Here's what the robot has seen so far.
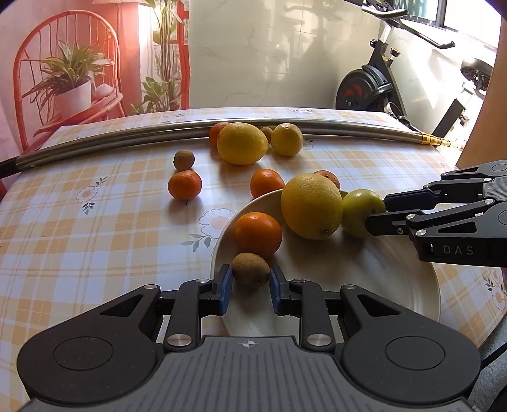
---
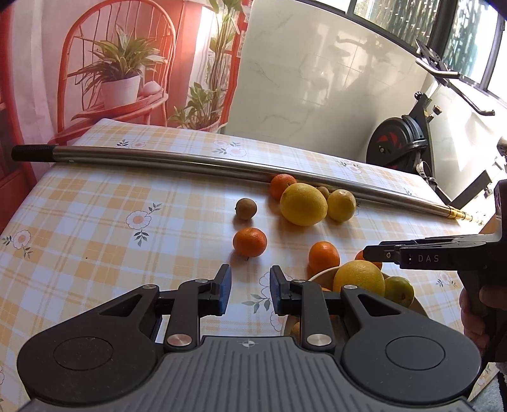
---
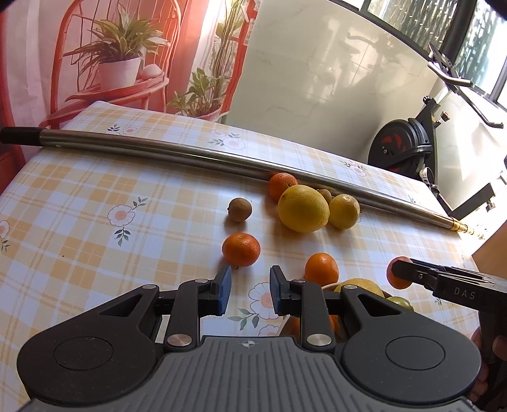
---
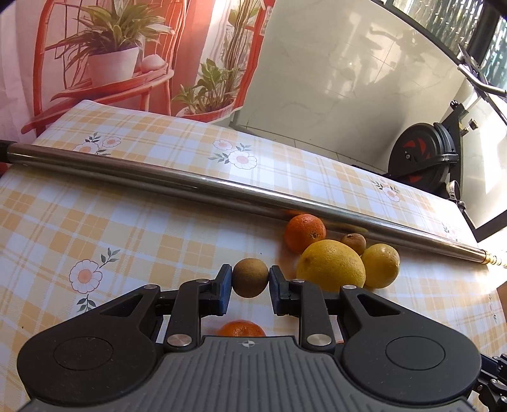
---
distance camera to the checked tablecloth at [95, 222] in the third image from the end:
242mm
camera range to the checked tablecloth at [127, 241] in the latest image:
189mm
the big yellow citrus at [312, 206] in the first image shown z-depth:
185mm
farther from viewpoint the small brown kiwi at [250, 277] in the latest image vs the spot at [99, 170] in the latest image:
the spot at [99, 170] in the latest image
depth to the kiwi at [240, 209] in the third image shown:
260mm
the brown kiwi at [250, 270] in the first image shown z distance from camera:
151mm
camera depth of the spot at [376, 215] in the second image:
373mm
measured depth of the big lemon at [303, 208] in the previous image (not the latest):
254mm
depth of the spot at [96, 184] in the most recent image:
216mm
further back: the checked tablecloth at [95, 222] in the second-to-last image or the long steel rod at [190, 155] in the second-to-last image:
the long steel rod
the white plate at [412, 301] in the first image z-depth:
155mm
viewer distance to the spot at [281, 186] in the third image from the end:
327mm
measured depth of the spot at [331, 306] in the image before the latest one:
91mm
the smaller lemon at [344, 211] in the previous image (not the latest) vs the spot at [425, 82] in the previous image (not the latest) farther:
the spot at [425, 82] in the previous image (not the latest)
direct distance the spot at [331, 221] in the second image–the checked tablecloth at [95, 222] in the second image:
321mm
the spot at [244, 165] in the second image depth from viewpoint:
345mm
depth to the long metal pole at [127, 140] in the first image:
314mm
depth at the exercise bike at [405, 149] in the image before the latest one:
1049mm
